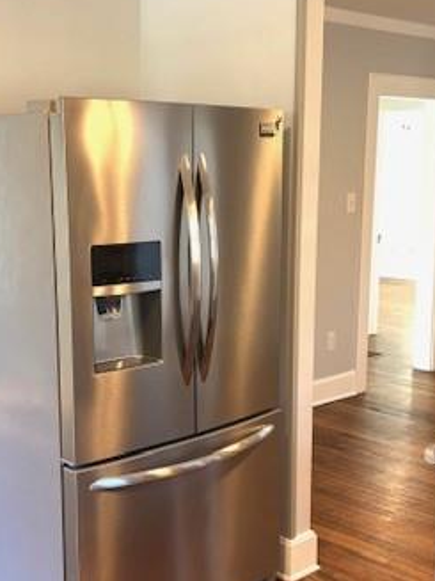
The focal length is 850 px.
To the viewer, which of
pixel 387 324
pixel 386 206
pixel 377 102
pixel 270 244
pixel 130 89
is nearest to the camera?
pixel 270 244

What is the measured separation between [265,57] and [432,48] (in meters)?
3.27

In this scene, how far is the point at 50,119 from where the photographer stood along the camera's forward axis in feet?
7.59

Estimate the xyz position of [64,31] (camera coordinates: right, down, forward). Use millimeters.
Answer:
(-586, -992, 3262)

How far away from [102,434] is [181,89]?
1530mm

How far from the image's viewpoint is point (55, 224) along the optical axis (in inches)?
92.8

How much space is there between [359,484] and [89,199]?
95.4 inches

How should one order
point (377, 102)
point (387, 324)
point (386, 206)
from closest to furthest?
point (377, 102) < point (387, 324) < point (386, 206)

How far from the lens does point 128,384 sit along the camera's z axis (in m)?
2.49

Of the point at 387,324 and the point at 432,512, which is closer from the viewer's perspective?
the point at 432,512

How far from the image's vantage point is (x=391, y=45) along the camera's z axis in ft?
18.4

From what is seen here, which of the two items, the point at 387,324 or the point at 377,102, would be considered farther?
the point at 387,324

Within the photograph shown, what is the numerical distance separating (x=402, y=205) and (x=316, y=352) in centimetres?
616

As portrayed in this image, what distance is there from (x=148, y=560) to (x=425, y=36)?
14.5 feet

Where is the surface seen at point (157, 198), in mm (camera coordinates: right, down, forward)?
(-179, -272, 2507)

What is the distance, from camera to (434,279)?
6.20 meters

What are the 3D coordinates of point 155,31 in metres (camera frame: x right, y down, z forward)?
(-0.25, -1.05, 3.46)

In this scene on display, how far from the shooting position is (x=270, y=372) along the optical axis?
2.94m

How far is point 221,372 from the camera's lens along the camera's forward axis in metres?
2.76

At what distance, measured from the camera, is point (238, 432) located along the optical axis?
2831 millimetres

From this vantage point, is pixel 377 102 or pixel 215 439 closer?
pixel 215 439

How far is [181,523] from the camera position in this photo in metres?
2.67

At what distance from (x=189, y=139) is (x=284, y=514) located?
1445mm
